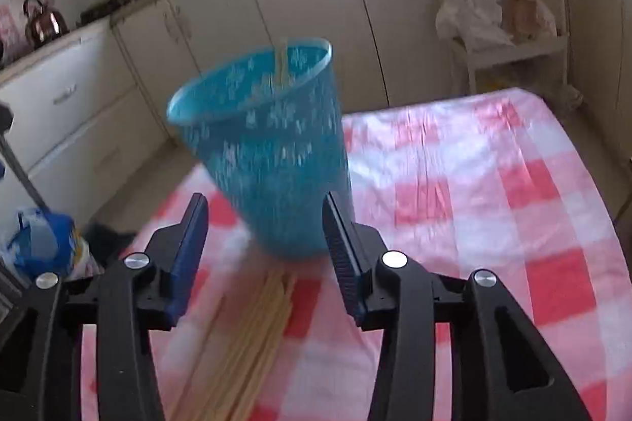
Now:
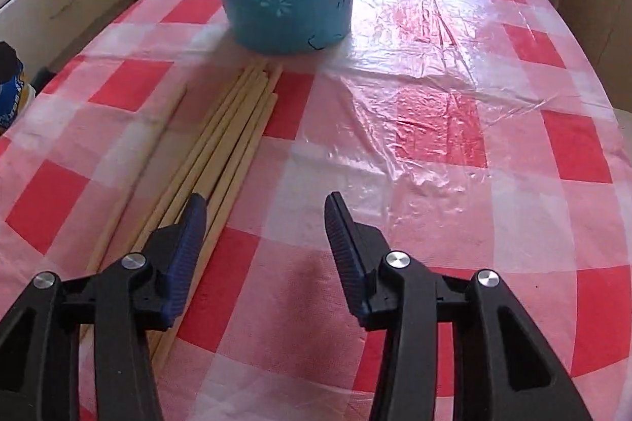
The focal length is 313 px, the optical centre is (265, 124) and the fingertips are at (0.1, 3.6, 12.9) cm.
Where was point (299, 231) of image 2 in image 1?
[308, 407]
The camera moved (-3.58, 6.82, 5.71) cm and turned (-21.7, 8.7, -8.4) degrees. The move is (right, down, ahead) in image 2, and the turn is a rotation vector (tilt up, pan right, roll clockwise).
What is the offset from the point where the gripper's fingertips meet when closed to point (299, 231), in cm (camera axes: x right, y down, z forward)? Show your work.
Match in image 1: (308, 407)
Lens distortion: large, but it mostly cancels out here
Corrected for the turn = (308, 407) rotated by (21.7, -8.7, 8.4) degrees = (230, 240)
Shift in x = 230 - 299 = -69 px
Pixels from centre = 230 - 265 = -35 px
Depth = (focal length * move right - pixels from centre * move ahead) / shift = (313 * (-3.58) - (-35) * 5.71) / (-69) = (-1120.54 - (-199.85)) / (-69) = -920.69 / (-69) = 13.3 cm
Right of the camera ~ 1.5 cm
Down from the camera ~ 4.7 cm
Offset = (right, down, depth) - fingertips = (1.5, 4.7, 13.3) - (0.1, 3.6, 12.9) = (1.4, 1.1, 0.4) cm
Between the fingers? maybe
